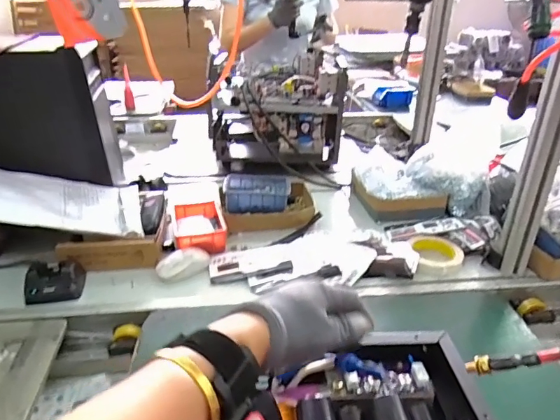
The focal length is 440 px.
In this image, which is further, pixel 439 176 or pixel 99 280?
pixel 439 176

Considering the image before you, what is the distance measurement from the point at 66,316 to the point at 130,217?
24.2 cm

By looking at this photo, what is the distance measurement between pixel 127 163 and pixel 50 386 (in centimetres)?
90.2

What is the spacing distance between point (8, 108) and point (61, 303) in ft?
1.394

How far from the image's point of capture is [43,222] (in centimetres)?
76.9

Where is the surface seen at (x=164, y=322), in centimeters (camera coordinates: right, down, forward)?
(-17.7, 17.2, 68.1)

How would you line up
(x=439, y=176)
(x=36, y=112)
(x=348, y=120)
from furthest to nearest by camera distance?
(x=348, y=120)
(x=439, y=176)
(x=36, y=112)

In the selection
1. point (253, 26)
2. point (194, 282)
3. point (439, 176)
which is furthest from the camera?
point (253, 26)

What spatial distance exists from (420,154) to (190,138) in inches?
28.89

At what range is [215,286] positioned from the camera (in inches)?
30.19

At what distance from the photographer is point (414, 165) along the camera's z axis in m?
1.064

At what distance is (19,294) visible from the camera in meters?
0.737

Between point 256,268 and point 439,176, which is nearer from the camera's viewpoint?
point 256,268

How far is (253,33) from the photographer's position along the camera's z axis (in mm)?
1628

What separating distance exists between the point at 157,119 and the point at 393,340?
1.457 m

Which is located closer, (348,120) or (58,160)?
(58,160)

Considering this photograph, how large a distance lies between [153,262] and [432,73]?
77.7 centimetres

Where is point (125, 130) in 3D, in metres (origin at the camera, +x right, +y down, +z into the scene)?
(-0.578, -0.298, 1.666)

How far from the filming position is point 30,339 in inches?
25.48

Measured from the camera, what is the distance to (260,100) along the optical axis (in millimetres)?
1200

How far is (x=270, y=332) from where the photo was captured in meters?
0.302

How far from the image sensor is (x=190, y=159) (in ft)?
4.445

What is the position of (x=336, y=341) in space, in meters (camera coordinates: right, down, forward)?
(0.043, 0.099, 0.336)
